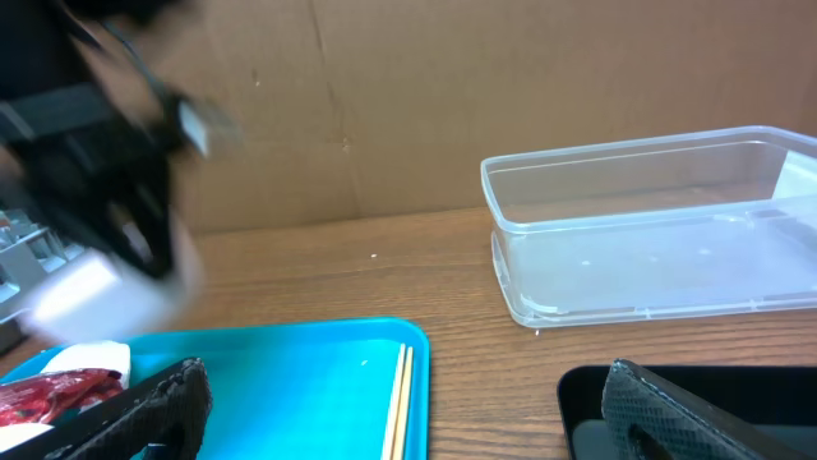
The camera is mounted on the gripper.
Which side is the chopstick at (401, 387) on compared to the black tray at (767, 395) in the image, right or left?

left

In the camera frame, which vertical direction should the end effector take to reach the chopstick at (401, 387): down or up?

down

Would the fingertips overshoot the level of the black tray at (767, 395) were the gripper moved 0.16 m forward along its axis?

yes

